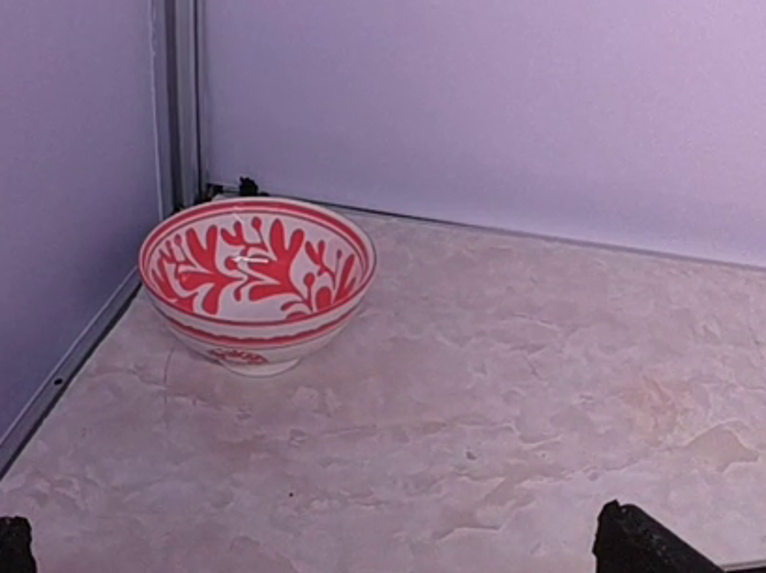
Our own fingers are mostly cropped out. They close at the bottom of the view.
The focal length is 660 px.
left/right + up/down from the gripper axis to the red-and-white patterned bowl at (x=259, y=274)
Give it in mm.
Left 26 millimeters; down 96 millimeters
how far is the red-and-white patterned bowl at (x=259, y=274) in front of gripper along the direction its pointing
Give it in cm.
25.6 centimeters
